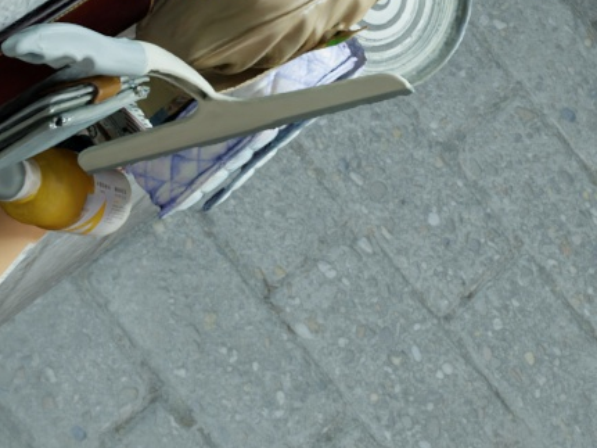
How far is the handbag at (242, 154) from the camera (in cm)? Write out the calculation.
Endpoints: (150, 201), (362, 47)
True size ≈ 20.9 cm
Apparent size = √((362 − 150)² + (201 − 47)²) = 262 px
Focal length ≈ 1270 px
Distance from the camera = focal length × true size ÷ apparent size = 1270 × 20.9 ÷ 262 = 101.3 cm
